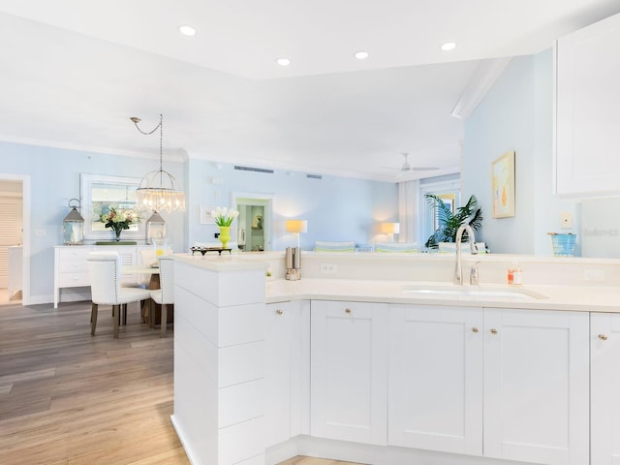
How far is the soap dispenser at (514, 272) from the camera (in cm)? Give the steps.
Edges: (514, 258), (514, 285)
Actual span: about 16.3 cm
Span in the image = 285 - 258 = 27 px
Focal length: about 340 px
Depth = focal length * actual span / span in the image = 340 * 16.3 / 27 = 205.3 cm
